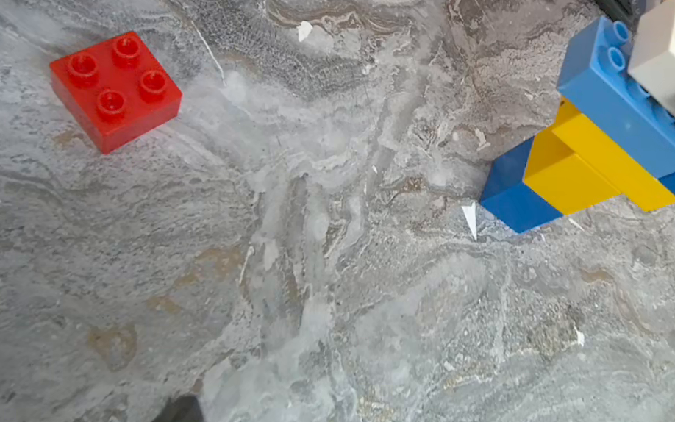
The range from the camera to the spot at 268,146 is 23.9 centimeters.
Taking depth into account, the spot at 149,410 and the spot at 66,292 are 4.8 centimeters apart.
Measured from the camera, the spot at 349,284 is 23.7 centimeters away.
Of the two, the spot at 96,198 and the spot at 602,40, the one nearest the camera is the spot at 602,40.
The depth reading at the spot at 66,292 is 20.2 centimeters.
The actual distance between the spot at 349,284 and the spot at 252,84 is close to 9.9 centimeters.
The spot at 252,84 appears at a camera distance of 24.4 centimeters.
